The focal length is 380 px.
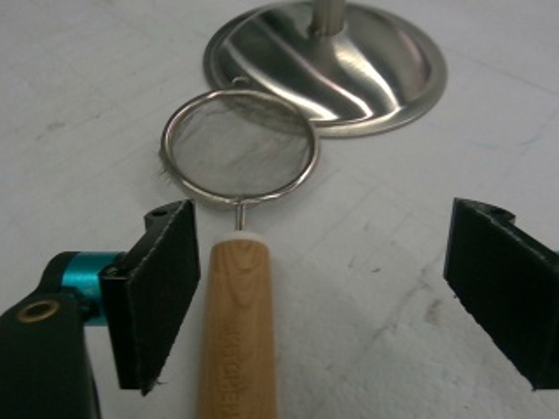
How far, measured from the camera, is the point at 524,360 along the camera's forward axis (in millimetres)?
71

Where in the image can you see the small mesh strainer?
(240, 147)

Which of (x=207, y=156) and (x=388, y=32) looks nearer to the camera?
(x=207, y=156)

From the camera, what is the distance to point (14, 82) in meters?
0.221

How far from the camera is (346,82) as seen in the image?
20.4cm

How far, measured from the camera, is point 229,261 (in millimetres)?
127

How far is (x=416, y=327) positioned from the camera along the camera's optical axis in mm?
129

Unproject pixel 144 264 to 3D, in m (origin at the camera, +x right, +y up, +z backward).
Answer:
(-0.025, -0.010, -0.069)

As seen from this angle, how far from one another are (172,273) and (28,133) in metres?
0.163

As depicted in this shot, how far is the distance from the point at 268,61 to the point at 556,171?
0.158 metres

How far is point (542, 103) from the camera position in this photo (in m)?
0.204

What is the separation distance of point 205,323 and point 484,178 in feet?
0.448

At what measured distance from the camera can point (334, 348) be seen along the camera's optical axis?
4.94 inches

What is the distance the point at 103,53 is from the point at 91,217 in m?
0.135

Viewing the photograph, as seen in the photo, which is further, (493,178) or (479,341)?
(493,178)

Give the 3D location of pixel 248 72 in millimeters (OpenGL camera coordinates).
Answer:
(-17, 78, -216)

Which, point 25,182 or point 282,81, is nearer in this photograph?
point 25,182

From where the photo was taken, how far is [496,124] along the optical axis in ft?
0.635
